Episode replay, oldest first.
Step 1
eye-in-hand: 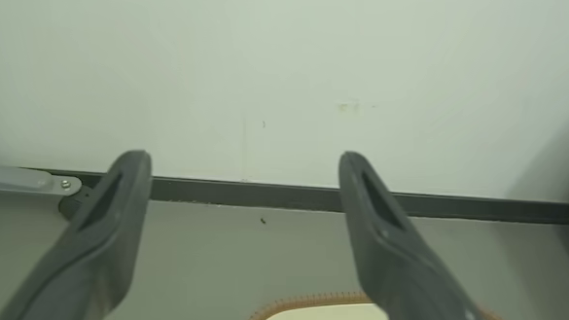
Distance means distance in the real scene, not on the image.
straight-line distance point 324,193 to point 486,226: 11.4 inches
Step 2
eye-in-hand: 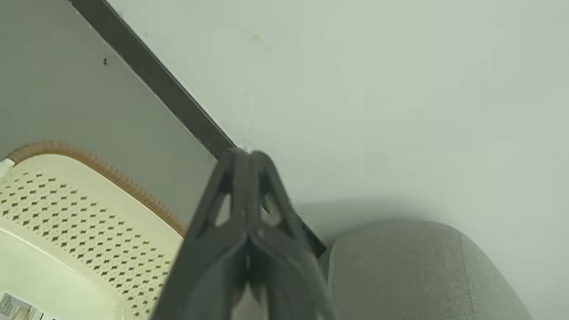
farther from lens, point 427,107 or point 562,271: Point 562,271
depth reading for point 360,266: 30.2 inches
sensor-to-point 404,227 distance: 31.5 inches
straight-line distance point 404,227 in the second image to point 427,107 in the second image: 8.4 inches
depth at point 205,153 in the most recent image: 31.2 inches
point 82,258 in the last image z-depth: 20.6 inches
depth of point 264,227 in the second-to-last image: 30.6 inches
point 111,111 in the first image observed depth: 27.6 inches
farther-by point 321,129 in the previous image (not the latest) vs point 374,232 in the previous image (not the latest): 25.4 inches
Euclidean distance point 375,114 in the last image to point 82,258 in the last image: 17.8 inches
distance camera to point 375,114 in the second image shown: 28.2 inches
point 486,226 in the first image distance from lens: 33.1 inches
